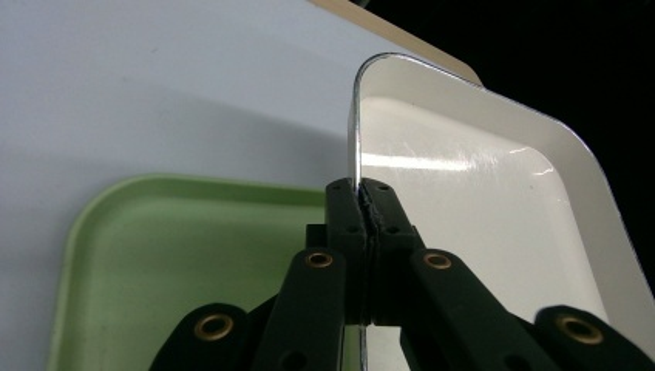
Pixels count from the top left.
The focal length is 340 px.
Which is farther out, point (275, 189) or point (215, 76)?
point (215, 76)
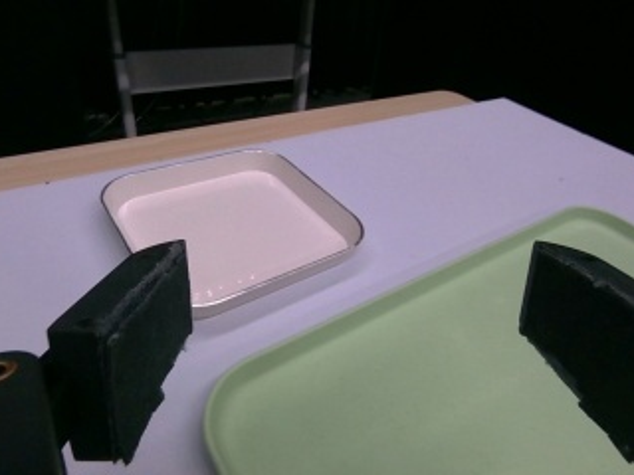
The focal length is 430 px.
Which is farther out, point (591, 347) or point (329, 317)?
point (329, 317)
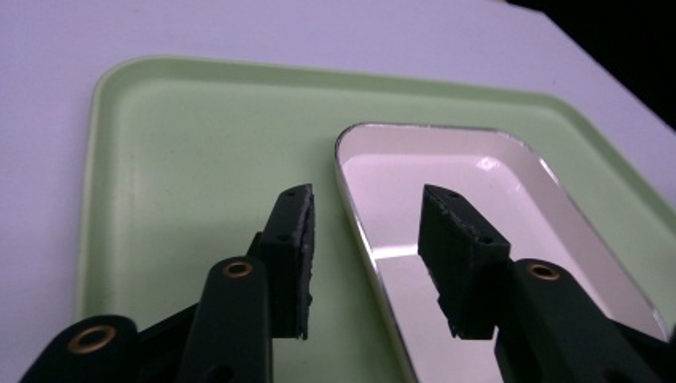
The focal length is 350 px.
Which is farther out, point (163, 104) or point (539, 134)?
point (539, 134)
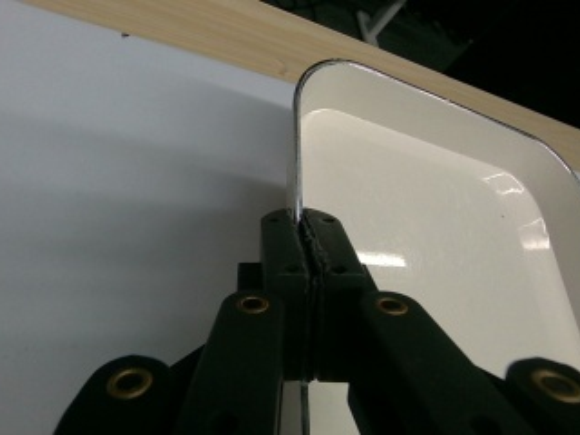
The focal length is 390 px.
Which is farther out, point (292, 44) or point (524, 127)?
point (524, 127)
